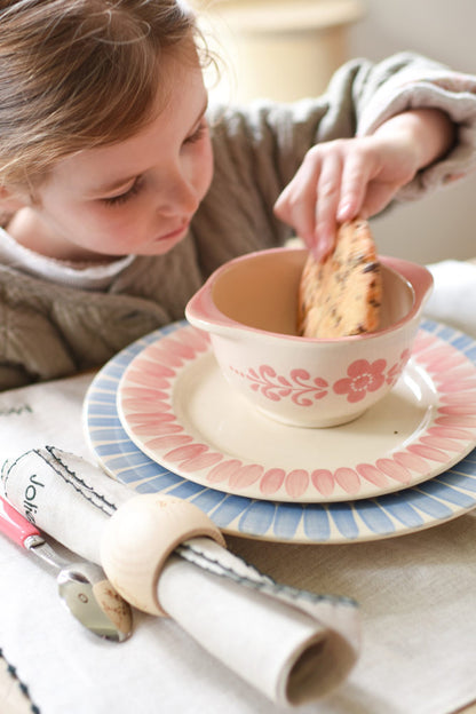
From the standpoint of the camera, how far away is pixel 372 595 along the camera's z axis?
42cm

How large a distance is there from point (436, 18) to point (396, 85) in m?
1.21

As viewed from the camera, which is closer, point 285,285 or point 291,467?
point 291,467

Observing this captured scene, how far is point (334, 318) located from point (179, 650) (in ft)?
0.89

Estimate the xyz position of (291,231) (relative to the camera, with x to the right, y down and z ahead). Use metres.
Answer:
(0.09, -0.21, 1.15)

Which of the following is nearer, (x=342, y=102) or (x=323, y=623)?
(x=323, y=623)

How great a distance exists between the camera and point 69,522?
1.43ft

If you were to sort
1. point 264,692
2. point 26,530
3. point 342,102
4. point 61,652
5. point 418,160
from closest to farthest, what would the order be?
point 264,692
point 61,652
point 26,530
point 418,160
point 342,102

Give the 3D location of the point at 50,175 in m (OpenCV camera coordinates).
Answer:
(-0.18, -0.18, 0.65)

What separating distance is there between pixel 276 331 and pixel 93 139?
248mm

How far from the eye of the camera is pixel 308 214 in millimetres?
656

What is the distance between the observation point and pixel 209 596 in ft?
1.15

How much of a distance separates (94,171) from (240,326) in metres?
0.24

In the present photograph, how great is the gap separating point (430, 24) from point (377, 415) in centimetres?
168

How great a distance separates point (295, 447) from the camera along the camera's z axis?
0.51m

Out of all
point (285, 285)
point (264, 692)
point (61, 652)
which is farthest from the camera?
point (285, 285)

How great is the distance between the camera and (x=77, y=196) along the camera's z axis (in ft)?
2.18

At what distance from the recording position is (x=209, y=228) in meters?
1.04

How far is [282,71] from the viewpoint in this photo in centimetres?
157

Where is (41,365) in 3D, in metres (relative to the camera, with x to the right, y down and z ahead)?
(-0.24, 0.01, 0.83)

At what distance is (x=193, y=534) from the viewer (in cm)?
39

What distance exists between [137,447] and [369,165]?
38cm

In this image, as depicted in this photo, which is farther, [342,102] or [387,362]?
[342,102]
